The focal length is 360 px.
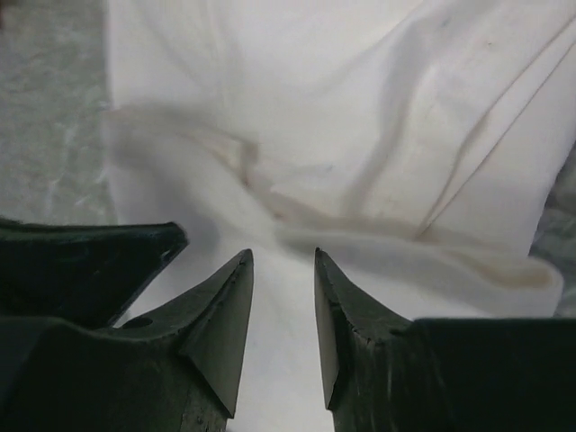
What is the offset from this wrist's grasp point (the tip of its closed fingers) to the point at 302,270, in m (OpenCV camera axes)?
(0.010, 0.014, 0.053)

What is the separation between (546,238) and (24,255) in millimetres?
230

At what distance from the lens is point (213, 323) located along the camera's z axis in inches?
3.34

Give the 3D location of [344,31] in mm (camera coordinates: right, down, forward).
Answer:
(22, -82, 159)

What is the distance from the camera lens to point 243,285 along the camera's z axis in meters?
0.128

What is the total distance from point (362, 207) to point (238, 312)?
3.23 inches

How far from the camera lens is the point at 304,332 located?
219 mm

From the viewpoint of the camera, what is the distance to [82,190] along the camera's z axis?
302mm

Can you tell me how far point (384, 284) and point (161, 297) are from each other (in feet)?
0.599

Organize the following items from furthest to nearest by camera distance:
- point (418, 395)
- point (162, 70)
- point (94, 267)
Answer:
point (162, 70)
point (94, 267)
point (418, 395)

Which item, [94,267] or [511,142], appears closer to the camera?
[511,142]

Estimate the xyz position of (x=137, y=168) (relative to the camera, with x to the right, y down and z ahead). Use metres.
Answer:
(-0.111, -0.032, 0.247)

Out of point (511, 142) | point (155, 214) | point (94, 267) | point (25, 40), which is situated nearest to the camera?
point (511, 142)

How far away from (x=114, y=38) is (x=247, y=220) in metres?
0.151

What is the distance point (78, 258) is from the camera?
0.174 m

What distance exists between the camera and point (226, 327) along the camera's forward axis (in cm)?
9.9

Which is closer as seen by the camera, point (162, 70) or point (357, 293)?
point (357, 293)

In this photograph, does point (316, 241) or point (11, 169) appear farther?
point (11, 169)

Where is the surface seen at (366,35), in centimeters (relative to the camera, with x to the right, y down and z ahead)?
(3.2, -7.9, 15.5)

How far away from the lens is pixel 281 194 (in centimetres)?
18.8

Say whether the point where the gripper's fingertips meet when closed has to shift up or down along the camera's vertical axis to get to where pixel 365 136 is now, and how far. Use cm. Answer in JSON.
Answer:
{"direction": "up", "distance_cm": 5.4}

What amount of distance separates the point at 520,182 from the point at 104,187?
283mm

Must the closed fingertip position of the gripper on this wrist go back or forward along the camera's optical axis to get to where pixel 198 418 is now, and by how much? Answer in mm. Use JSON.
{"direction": "back", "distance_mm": 73}

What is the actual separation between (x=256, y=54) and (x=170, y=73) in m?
0.064

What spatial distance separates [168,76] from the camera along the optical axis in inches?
8.55

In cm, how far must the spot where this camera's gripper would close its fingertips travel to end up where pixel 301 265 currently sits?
5.5

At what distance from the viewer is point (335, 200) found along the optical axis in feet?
0.572
